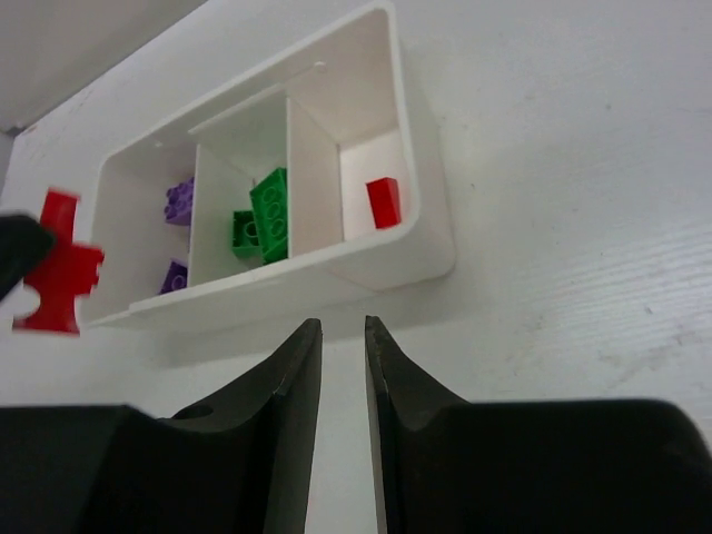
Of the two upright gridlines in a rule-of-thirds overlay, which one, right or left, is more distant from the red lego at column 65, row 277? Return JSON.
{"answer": "right"}
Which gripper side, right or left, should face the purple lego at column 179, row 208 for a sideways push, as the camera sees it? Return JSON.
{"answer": "left"}
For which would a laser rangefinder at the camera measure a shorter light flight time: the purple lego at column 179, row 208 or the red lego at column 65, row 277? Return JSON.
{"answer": "the red lego"}
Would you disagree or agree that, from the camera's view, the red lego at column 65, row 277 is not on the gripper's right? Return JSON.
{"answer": "agree"}
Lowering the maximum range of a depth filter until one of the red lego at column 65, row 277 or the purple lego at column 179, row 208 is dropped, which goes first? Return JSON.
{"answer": "the purple lego"}
